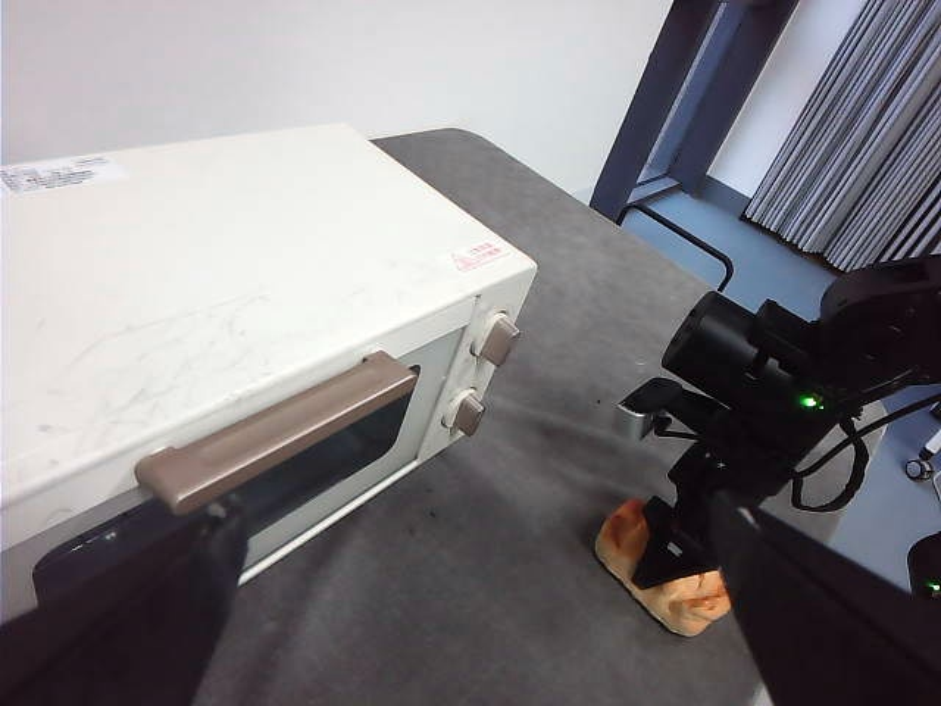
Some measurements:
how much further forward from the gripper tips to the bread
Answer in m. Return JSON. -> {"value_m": 0.285}
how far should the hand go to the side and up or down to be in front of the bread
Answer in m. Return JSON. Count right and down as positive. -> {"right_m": 0.147, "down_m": 0.268}
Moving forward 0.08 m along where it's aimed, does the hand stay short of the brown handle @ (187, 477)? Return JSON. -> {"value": true}
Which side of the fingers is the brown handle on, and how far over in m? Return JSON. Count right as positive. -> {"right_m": -0.117}
